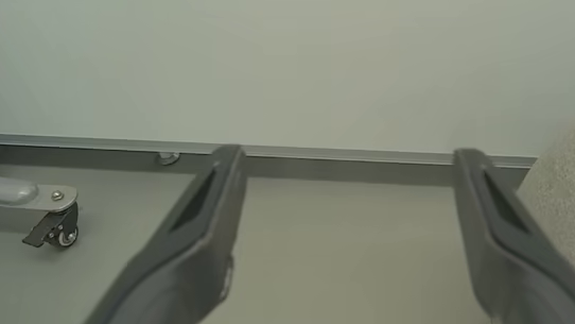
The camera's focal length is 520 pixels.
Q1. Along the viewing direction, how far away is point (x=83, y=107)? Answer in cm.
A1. 78.7cm

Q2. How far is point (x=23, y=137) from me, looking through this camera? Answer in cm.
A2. 84.9cm

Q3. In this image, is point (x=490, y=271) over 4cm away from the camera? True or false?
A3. true

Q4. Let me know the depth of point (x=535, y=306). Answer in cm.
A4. 7.1cm

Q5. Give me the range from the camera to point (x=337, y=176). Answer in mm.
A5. 826mm

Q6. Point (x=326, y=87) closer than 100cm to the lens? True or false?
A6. true

